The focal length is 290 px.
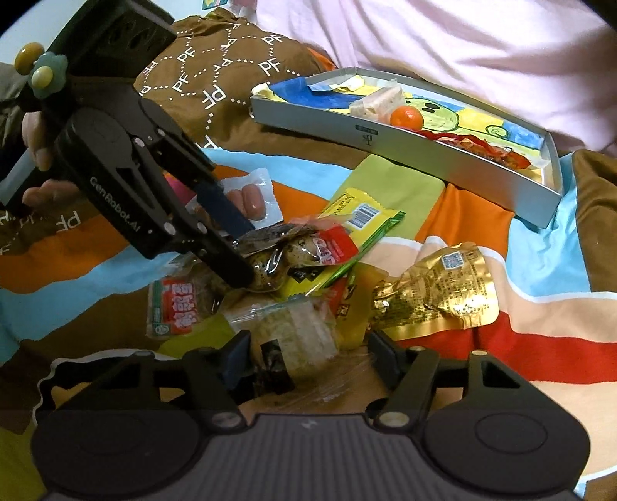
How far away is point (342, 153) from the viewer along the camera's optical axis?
0.872 feet

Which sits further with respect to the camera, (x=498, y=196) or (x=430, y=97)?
(x=430, y=97)

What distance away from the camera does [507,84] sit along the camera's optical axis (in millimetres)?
287

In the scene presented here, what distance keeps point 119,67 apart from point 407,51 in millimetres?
427

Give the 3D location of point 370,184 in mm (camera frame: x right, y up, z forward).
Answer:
(51, 72, 235)

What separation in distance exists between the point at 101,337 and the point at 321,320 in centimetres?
14.5

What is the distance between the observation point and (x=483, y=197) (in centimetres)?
20.8

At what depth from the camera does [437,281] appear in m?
0.161

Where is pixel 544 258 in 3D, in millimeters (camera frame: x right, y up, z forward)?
(187, 8, 173)

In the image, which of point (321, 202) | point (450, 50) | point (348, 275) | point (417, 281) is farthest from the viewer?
point (450, 50)

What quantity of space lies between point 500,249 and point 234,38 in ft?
1.566

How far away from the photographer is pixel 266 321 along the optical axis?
15.0cm

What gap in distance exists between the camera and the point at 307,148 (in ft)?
0.936

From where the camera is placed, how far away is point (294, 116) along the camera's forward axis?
0.936ft

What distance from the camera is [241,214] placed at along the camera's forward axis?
0.666 ft

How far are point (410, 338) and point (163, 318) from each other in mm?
154

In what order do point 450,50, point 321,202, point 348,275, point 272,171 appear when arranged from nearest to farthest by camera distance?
point 348,275 < point 321,202 < point 272,171 < point 450,50

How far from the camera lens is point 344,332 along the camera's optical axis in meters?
0.167

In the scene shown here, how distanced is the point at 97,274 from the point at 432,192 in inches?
11.51

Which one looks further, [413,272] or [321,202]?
[321,202]

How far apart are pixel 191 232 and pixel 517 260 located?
21.7 cm

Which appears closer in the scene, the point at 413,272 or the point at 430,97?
the point at 413,272

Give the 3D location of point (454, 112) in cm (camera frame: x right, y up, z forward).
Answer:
(21.6, 23.5, 34.7)
